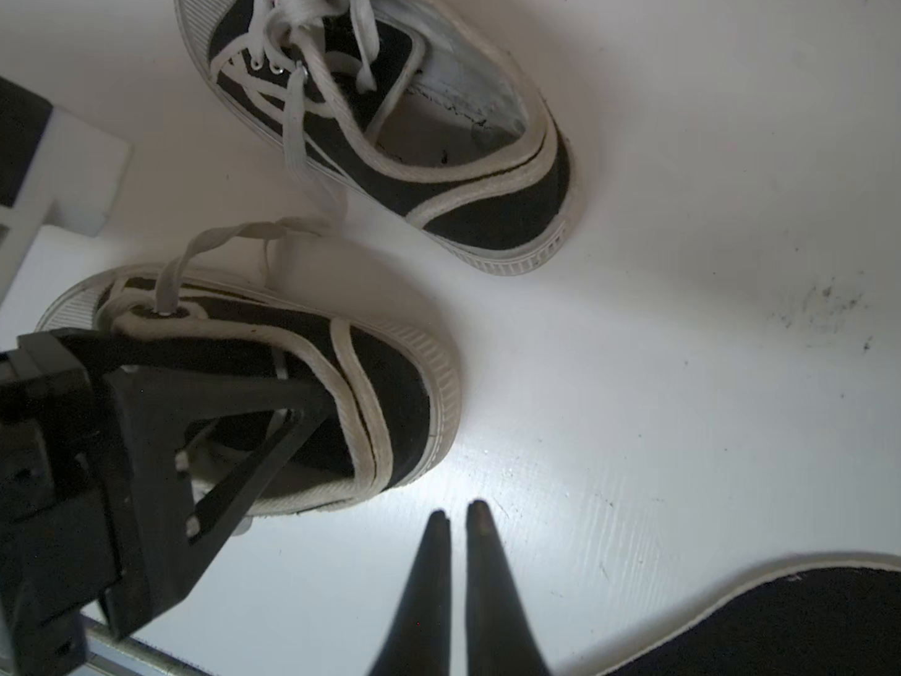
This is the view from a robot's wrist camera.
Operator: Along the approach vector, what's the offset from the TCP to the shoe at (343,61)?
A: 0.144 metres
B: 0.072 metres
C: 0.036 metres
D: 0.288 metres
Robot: A: 0.144 metres
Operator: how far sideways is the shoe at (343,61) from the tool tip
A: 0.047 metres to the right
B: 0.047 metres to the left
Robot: B: 0.047 metres to the left
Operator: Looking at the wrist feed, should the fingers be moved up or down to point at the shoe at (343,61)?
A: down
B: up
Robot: B: up
